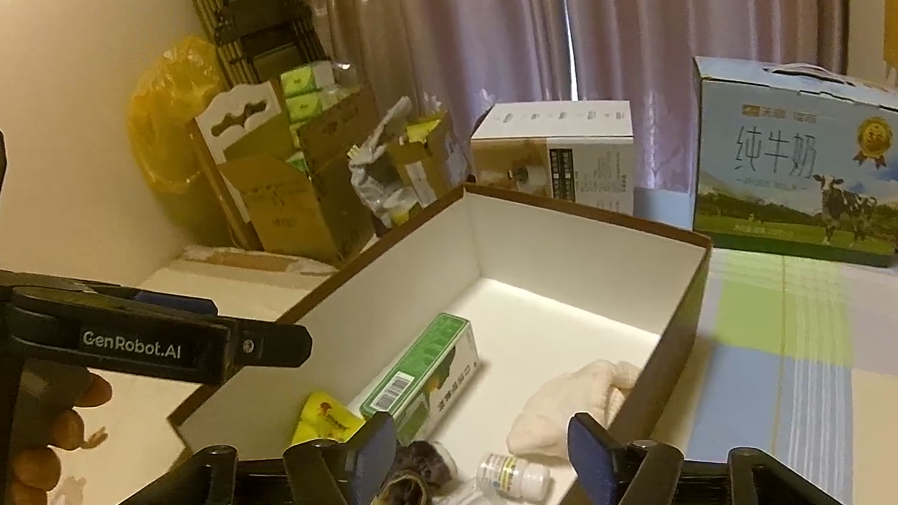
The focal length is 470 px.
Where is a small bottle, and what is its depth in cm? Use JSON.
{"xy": [515, 477], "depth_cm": 29.1}
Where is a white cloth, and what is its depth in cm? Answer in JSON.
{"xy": [595, 390], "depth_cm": 29.2}
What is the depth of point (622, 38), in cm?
114.6
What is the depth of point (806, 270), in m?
0.42
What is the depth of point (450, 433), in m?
0.36
